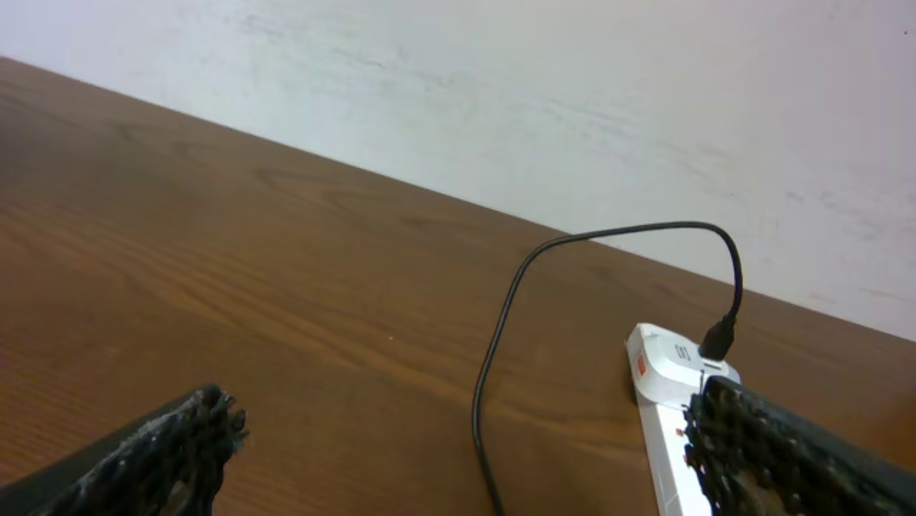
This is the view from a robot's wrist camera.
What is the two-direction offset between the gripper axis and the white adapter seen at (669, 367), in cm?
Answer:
In the end effector's frame, pointing the fingers straight at the white adapter seen at (669, 367) calls for a shift of 15.0 centimetres right and 13.5 centimetres down.
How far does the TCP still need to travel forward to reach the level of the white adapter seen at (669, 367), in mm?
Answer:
192 millimetres ahead.
